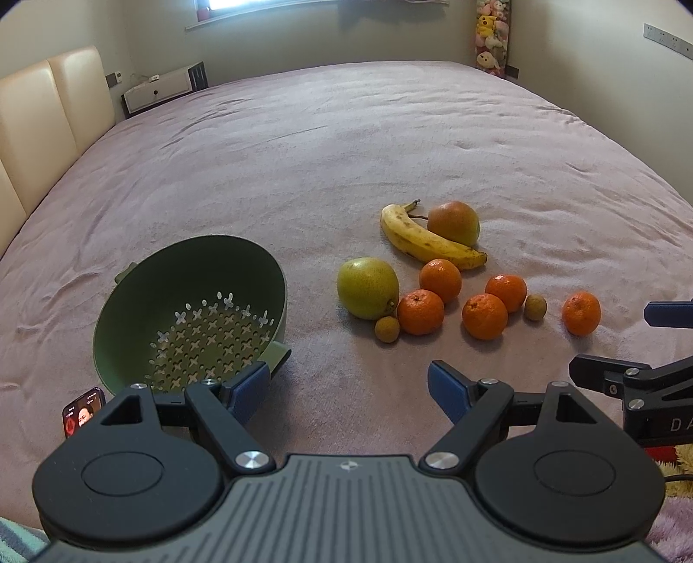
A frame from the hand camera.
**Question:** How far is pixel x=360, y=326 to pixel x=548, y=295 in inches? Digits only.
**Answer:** 8.8

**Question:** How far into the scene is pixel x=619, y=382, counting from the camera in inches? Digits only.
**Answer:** 4.4

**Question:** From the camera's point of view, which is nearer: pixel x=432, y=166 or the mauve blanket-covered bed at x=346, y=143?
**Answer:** pixel x=432, y=166

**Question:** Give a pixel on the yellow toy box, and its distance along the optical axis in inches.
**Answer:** Not visible

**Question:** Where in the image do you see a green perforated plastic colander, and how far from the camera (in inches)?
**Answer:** x=190, y=312, 13.6 inches

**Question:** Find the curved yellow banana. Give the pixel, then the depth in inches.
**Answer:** x=427, y=238, 14.1 inches

